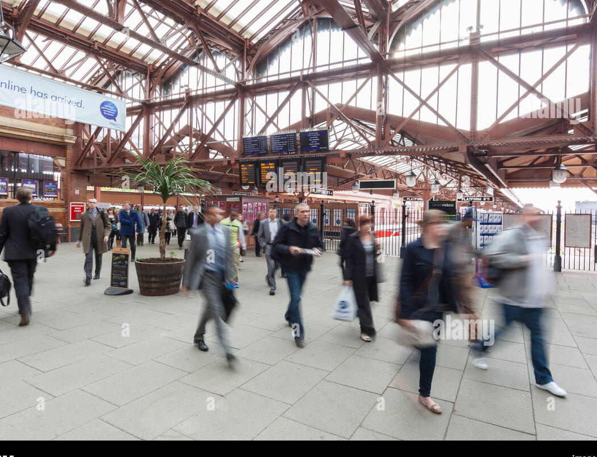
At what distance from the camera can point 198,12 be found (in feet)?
41.0

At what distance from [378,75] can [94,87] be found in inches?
529

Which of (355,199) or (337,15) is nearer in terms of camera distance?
(337,15)

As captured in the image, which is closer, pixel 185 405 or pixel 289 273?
pixel 185 405

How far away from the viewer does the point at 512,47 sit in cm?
1021

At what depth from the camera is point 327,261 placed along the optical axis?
12159 millimetres

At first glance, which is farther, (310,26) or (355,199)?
(355,199)

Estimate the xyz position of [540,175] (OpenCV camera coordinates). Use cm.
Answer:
(1134, -253, 1715)

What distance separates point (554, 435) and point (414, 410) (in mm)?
967

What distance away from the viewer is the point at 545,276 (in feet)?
11.0

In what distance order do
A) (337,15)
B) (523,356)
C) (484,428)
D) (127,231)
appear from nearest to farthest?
(484,428), (523,356), (337,15), (127,231)

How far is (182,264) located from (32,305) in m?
2.39

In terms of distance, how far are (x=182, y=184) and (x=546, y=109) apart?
9602 mm

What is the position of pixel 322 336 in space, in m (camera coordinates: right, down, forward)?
(0.32, 1.40, 4.85)

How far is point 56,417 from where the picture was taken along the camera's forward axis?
9.21 feet

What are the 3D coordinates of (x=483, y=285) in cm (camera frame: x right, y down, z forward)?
(406, 124, 816)

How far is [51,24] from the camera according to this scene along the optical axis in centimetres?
1331

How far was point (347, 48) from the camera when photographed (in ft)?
42.2

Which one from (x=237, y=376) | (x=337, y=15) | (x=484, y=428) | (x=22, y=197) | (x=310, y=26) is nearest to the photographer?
(x=484, y=428)

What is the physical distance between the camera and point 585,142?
9.15 metres

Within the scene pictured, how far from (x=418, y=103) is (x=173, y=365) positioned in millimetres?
10347

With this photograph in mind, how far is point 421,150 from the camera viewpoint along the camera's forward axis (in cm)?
1056

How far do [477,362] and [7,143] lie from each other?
18247 millimetres
